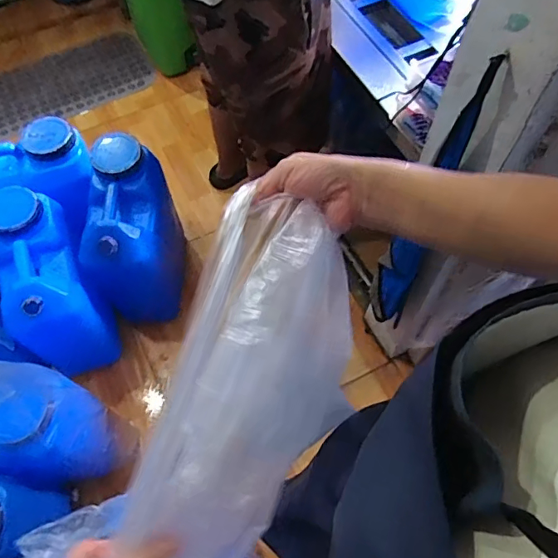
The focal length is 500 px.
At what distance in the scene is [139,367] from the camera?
134.7 cm

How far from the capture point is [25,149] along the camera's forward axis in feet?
3.818

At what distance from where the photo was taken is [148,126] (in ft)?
5.635

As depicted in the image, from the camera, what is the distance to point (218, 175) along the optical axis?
1578 mm

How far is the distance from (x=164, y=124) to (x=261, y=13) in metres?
0.945

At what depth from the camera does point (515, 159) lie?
0.644 meters

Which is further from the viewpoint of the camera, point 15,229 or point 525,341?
point 15,229

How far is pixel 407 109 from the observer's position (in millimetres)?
876

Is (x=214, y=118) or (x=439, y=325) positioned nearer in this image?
(x=439, y=325)

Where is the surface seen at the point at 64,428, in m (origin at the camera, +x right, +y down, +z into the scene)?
(-0.402, 0.279, 0.928)

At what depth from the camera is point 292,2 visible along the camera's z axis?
84.3cm

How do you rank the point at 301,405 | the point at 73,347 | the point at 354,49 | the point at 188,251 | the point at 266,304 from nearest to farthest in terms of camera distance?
1. the point at 266,304
2. the point at 301,405
3. the point at 354,49
4. the point at 73,347
5. the point at 188,251

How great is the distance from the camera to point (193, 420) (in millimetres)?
377

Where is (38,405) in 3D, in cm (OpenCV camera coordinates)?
(-40.8, 21.5, 84.0)

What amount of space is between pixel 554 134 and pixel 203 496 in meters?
0.583

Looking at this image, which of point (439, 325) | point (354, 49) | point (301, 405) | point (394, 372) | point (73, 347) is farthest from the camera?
point (394, 372)

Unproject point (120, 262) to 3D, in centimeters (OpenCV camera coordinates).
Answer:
(-35.2, -3.6, 110.4)

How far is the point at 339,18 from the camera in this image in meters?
1.060

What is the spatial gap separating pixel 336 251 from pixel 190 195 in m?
1.297

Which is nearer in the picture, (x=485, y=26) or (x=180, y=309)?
(x=485, y=26)

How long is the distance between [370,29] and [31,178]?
2.808 feet

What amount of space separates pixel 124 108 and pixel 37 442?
4.151 ft

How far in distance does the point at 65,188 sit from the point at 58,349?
391 millimetres
